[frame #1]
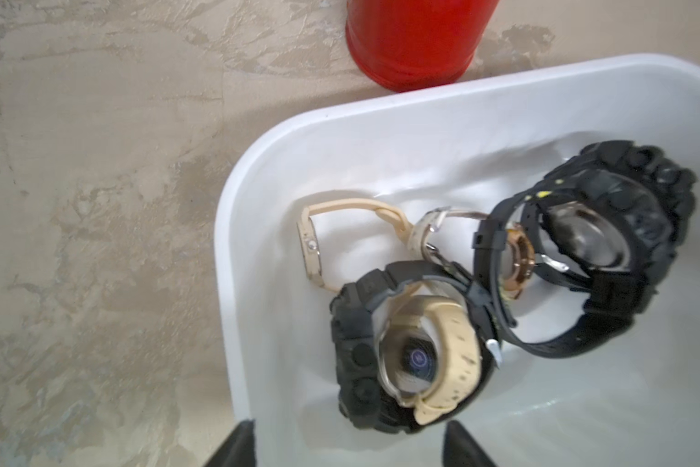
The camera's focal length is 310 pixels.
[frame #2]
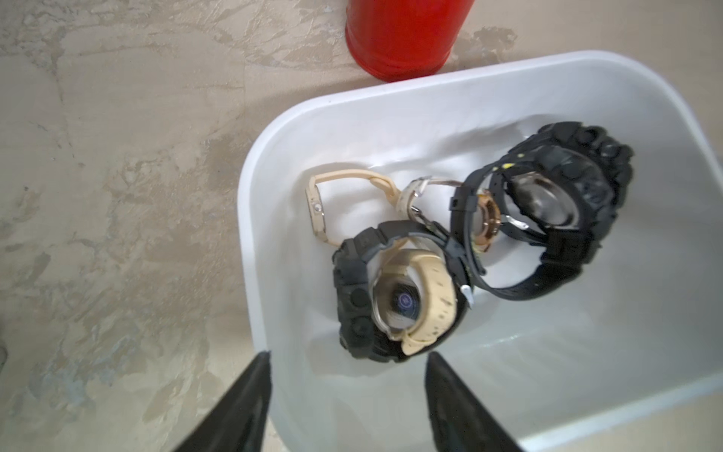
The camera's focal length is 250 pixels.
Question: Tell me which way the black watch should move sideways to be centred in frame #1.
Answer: Left

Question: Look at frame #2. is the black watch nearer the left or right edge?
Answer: Right

